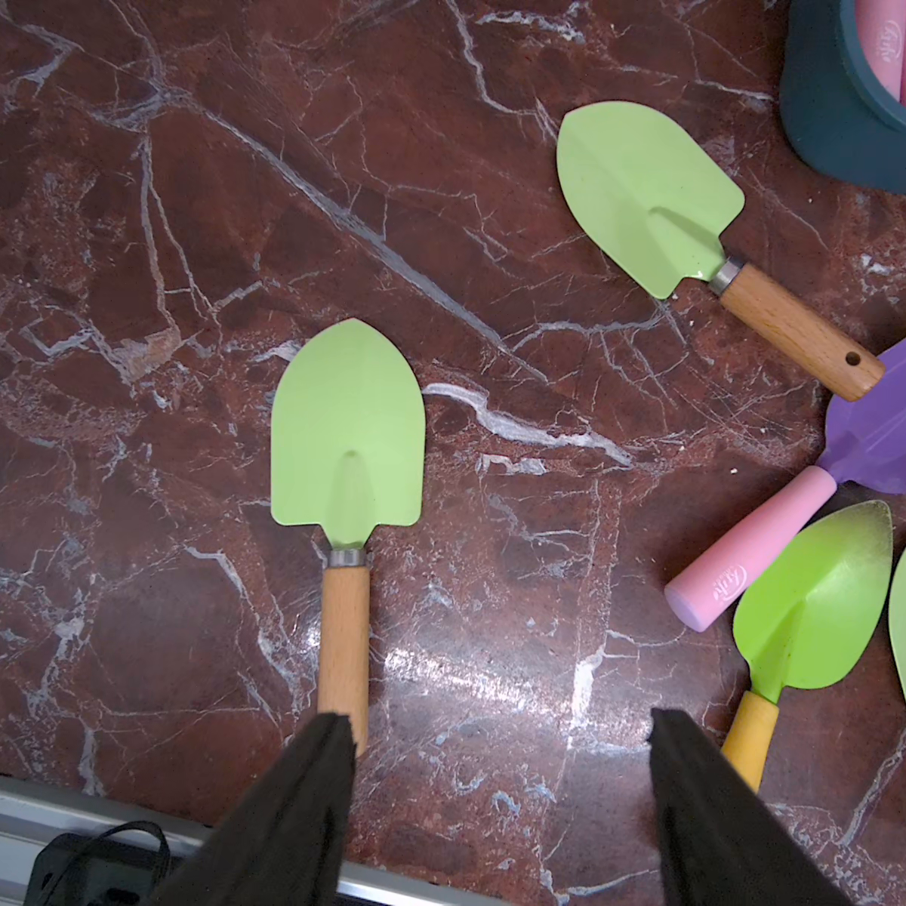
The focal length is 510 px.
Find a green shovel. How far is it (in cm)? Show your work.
Location: (654, 202)
Endpoints: (569, 113), (840, 396)
Size in the image = sqrt((840 - 569)^2 + (396 - 113)^2) = 392 px
Real size: about 18.8 cm
Depth = focal length * real size / size in the image = 510 * 18.8 / 392 = 24.5 cm
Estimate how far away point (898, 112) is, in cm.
20.8
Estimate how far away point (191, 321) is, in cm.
25.3
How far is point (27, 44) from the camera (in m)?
0.25
